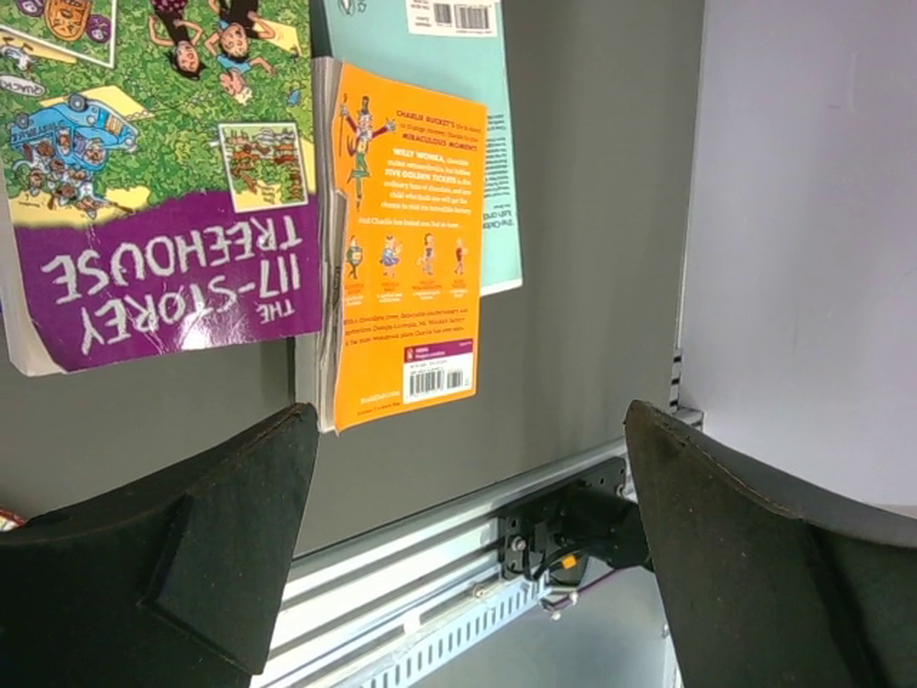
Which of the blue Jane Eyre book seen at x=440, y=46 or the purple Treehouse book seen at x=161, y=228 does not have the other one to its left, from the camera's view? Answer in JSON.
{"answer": "the purple Treehouse book"}

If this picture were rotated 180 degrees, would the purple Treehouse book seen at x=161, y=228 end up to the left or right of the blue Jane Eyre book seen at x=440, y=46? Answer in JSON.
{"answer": "right"}

